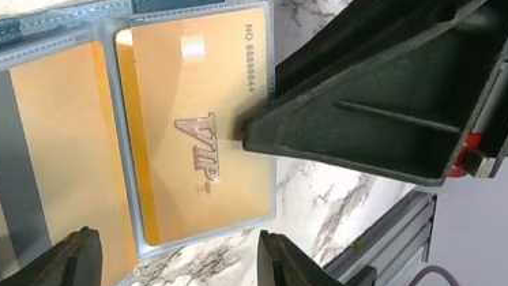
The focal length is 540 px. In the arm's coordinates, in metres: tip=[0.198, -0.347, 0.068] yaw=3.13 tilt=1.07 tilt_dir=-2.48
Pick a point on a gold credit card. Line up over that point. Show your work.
Gold credit card: pixel (192, 72)
Spot straight below the gripper: (80, 216)
Offset right in the image ≈ 0.045 m
Offset up in the image ≈ 0.043 m
Image right, in the arm's axes = (cos(yaw), sin(yaw)) = (cos(3.13), sin(3.13)) = (-1.000, 0.012)
Image up, in the arm's axes = (-sin(yaw), cos(yaw)) = (-0.012, -1.000)
Move = offset right × image right + offset up × image up = 0.045 × (-1.000, 0.012) + 0.043 × (-0.012, -1.000) = (-0.046, -0.042) m
Target = tip + move = (0.198, -0.347) + (-0.046, -0.042) = (0.152, -0.389) m
Length of the move = √((-0.046)² + (-0.042)²) = 0.062 m
Lined up to begin with (within 0.02 m)? 0.062 ≥ 0.02, so no
